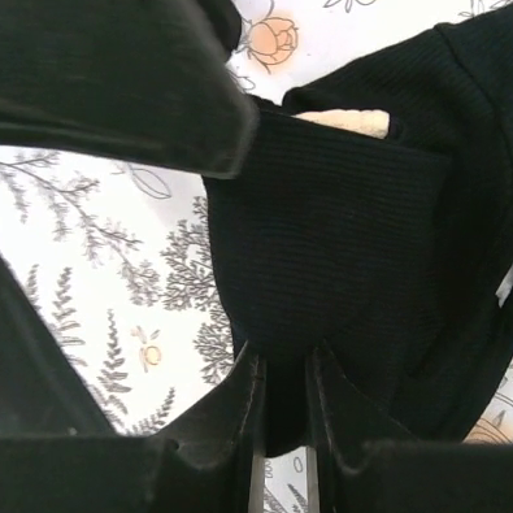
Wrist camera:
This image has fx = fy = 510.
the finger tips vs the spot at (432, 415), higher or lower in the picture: higher
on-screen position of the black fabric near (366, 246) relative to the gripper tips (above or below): above
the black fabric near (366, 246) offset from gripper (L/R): 1.9 cm to the right
